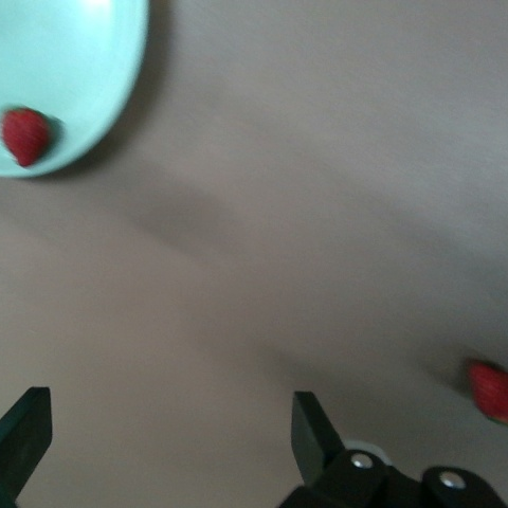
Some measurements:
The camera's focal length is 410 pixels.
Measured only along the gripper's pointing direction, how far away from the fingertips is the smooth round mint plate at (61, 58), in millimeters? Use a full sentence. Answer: For the fingertips to be even with the smooth round mint plate at (61, 58), the arm must advance 106 mm.
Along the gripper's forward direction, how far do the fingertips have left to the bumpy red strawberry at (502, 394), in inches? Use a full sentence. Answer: The axial distance from the jaws to the bumpy red strawberry at (502, 394) is 3.2 in.
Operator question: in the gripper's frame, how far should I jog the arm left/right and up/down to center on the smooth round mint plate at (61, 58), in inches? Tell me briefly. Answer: Move 2.9 in to the left and 7.0 in up.
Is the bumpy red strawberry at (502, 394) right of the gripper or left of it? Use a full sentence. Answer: Horizontally, the bumpy red strawberry at (502, 394) is offset from the gripper to the right.
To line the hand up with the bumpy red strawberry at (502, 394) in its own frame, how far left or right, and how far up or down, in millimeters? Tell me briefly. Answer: Move 195 mm to the right and 28 mm down.
